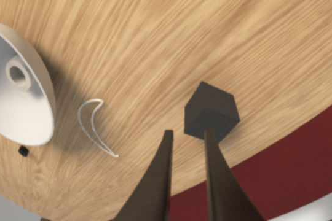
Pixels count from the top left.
how much do we shift the wrist sideways to center the fingers on the gear 374 mm left.
Check the distance from my fingertips to the block. 90 mm.
Compute the depth of the gear in camera coordinates. 321 mm.
Is the roll of tape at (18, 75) less than 600 mm from the gripper's fingertips? Yep.
What advance is still needed to bring the fingertips level with the bowl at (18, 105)? 103 mm.
Does the bowl appear on the left or right relative to the tool tip? Left.
